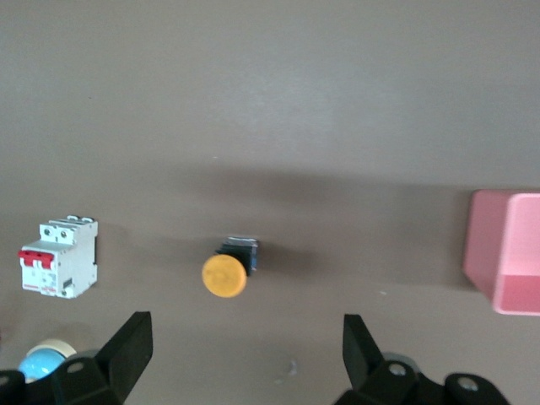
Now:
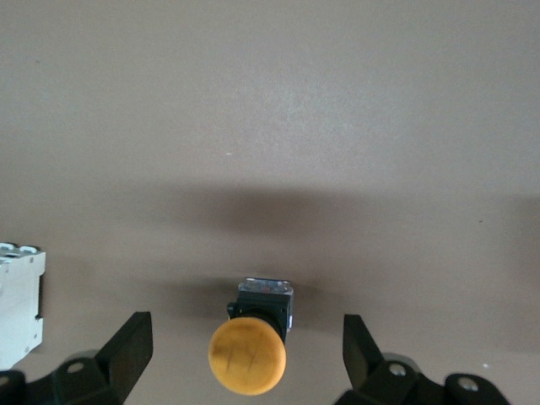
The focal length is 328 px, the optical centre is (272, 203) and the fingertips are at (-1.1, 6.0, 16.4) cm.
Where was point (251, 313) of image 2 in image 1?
[228, 254]
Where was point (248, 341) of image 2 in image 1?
[224, 267]
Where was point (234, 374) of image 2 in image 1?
[216, 284]
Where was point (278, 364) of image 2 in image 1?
[241, 280]
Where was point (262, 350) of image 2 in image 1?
[232, 272]
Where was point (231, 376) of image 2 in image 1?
[214, 286]
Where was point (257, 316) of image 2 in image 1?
[230, 256]
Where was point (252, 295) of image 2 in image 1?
[230, 246]
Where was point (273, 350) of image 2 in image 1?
[238, 272]
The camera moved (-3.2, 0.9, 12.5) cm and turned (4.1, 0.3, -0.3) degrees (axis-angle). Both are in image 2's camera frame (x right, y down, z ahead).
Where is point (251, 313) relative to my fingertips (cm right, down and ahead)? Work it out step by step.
Same point in image 1: (228, 254)
Lens distortion: small
Without the rotation = (228, 254) rotated by (-4.1, -0.3, 0.3) degrees = (225, 278)
Shift in y = 278 − 313 = -35 px
Pixels from centre = 278 − 203 = 75 px
Depth = (focal length × move down − pixels from centre × move ahead) / shift = (328 × 0.9 − 75 × 12.5) / (-35) = (295.2 − 937.5) / (-35) = -642.3 / (-35) = 18.4 cm
Right of the camera = (x − centre x) × depth / focal length = (251 − 272) × 18.4 / 328 = -1.2 cm
Down from the camera = (y − centre y) × depth / focal length = (313 − 203) × 18.4 / 328 = 6.2 cm
Offset = (right, down, depth) − fingertips = (-1.2, 6.2, 18.4) − (-1.1, 6.0, 16.4) = (-0.1, 0.2, 2.0) cm
Between the fingers? no
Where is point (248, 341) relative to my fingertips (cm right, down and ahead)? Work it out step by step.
Same point in image 1: (224, 267)
Lens distortion: small
Without the rotation = (224, 267) rotated by (-4.1, -0.3, 0.3) degrees = (221, 292)
Shift in y = 292 − 341 = -49 px
Pixels from centre = 292 − 203 = 89 px
Depth = (focal length × move down − pixels from centre × move ahead) / shift = (328 × 0.9 − 89 × 12.5) / (-49) = (295.2 − 1112.5) / (-49) = -817.3 / (-49) = 16.7 cm
Right of the camera = (x − centre x) × depth / focal length = (248 − 272) × 16.7 / 328 = -1.2 cm
Down from the camera = (y − centre y) × depth / focal length = (341 − 203) × 16.7 / 328 = 7.0 cm
Offset = (right, down, depth) − fingertips = (-1.2, 7.0, 16.7) − (-1.1, 6.0, 16.4) = (-0.1, 1.0, 0.3) cm
Between the fingers? maybe
